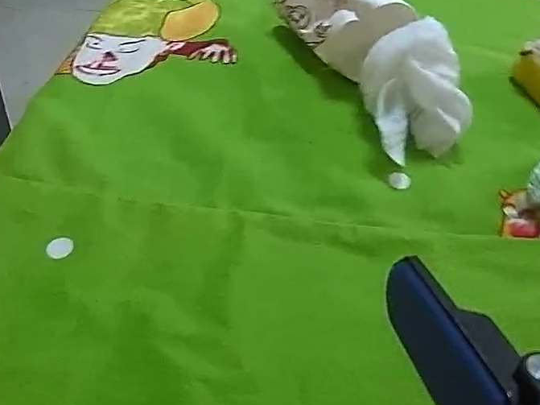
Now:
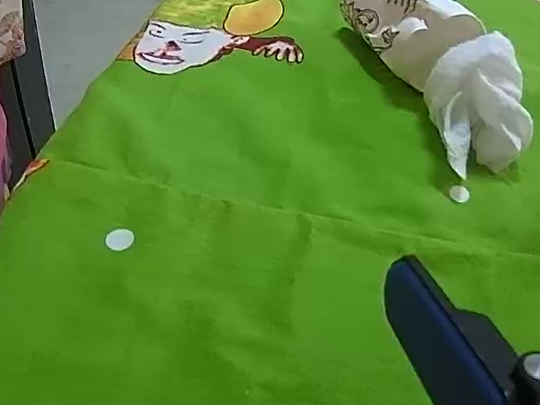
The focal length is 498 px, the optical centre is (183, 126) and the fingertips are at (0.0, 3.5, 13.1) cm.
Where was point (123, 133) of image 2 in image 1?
[60, 144]
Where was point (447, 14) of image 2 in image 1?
[377, 4]
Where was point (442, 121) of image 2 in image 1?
[375, 109]
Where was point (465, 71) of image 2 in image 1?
[396, 58]
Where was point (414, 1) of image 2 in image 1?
out of view
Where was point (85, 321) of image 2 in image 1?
[28, 328]
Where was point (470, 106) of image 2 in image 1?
[405, 93]
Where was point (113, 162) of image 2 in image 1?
[51, 174]
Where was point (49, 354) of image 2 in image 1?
out of view
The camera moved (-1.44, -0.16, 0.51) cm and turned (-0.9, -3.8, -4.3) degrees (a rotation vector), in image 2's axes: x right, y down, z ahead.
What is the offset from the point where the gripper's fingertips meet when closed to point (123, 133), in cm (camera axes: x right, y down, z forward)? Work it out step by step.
Match in image 1: (60, 144)
Lens distortion: too large to triangulate
Estimated depth ≈ 22.0 cm
Right of the camera = (x − centre x) × depth ÷ focal length = (123 − 183) × 22.0 ÷ 498 = -2.7 cm
Down from the camera = (y − centre y) × depth ÷ focal length = (133 − 126) × 22.0 ÷ 498 = 0.3 cm
From the fingertips = (right, down, depth) − fingertips = (-2.7, 0.3, 22.0) − (0.0, 3.5, 13.1) = (-2.7, -3.2, 8.9) cm
Would the fingertips close on that exact spot? no
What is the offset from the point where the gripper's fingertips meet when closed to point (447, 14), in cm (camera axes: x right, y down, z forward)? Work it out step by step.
Match in image 1: (377, 4)
Lens distortion: too large to triangulate
Estimated depth ≈ 21.5 cm
Right of the camera ≈ 12.9 cm
Down from the camera ≈ -5.5 cm
From the fingertips = (right, down, depth) − fingertips = (12.9, -5.5, 21.5) − (0.0, 3.5, 13.1) = (12.9, -9.0, 8.4) cm
Would the fingertips close on that exact spot? no
